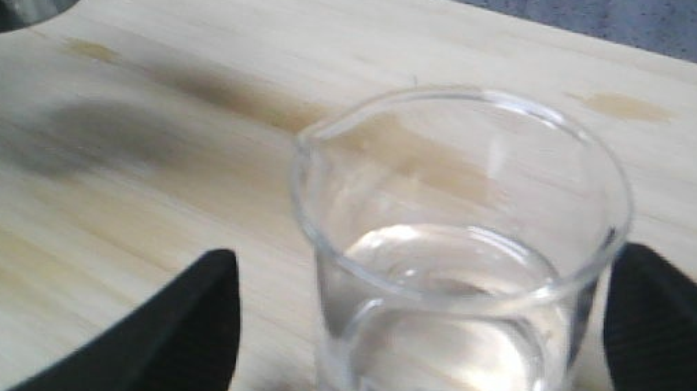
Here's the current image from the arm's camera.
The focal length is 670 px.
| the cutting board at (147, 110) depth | 21.1 cm |
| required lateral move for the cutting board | left |
